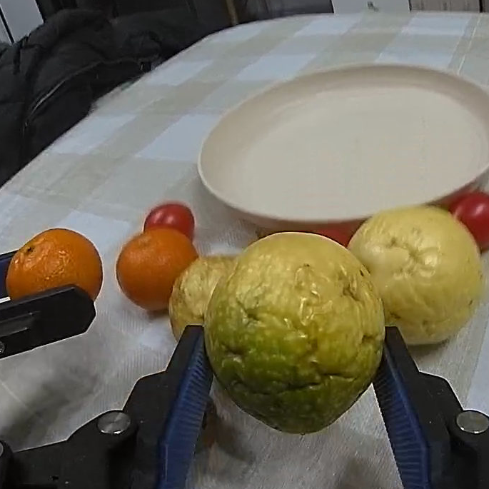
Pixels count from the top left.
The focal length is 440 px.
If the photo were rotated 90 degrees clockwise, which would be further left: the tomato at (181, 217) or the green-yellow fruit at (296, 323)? The green-yellow fruit.
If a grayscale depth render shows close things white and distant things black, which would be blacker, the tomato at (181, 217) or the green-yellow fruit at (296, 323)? The tomato.
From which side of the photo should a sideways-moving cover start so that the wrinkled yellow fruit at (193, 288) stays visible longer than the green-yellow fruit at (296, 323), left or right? Right.
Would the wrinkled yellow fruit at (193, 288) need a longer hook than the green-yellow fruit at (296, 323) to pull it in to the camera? Yes.
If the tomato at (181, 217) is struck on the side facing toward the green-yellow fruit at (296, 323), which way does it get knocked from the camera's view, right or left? Left.
